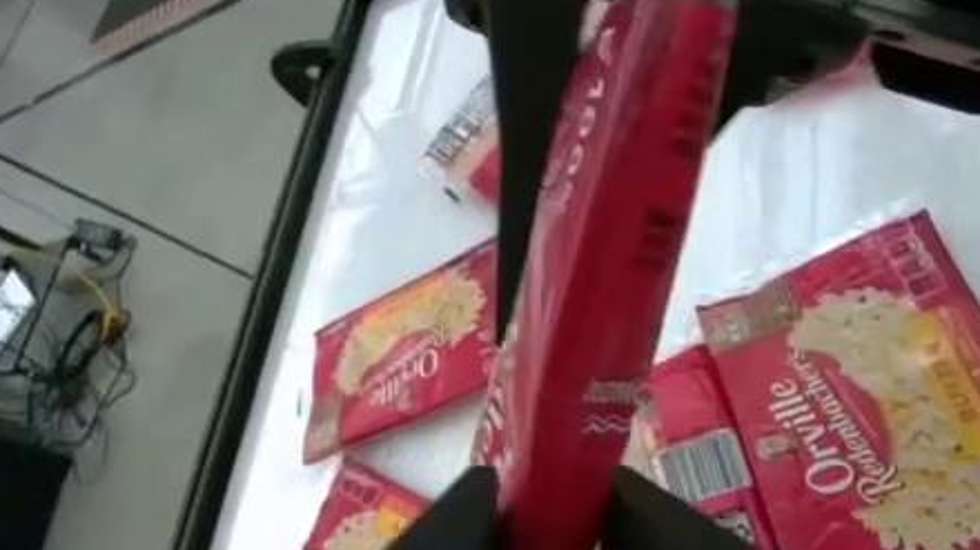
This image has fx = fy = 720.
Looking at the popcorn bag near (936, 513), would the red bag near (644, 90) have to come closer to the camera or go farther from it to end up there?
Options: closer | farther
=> farther
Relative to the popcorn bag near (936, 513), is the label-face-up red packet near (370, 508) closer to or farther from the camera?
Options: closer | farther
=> farther
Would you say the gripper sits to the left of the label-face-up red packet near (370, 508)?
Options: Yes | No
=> No
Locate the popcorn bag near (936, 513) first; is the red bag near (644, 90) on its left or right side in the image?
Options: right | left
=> left
